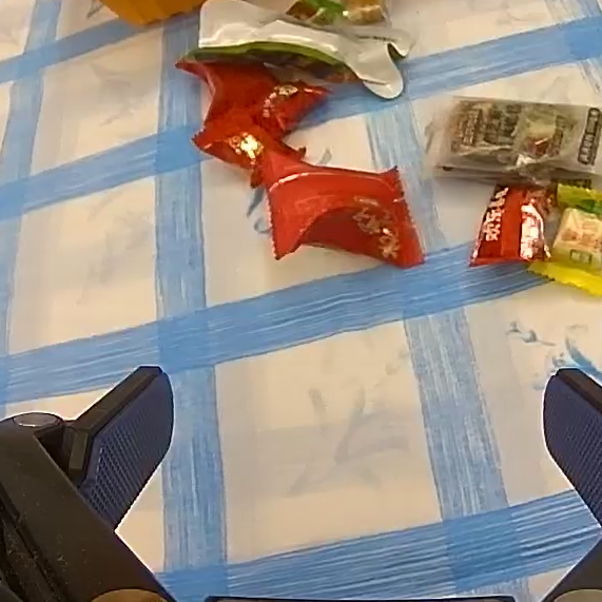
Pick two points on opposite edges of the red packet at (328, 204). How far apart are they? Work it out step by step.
True size ~ 6.3 cm
Edges: (268, 200), (408, 211)
Apparent size = sqrt((408 - 268)**2 + (211 - 200)**2) = 140 px
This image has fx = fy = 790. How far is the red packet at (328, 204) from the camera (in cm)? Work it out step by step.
Depth = focal length * true size / apparent size = 790 * 6.3 / 140 = 35.5 cm
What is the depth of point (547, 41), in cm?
40.0
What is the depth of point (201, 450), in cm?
31.6
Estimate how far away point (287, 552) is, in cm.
28.2
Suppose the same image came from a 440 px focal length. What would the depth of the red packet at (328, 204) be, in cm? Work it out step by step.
Depth = focal length * true size / apparent size = 440 * 6.3 / 140 = 19.8 cm
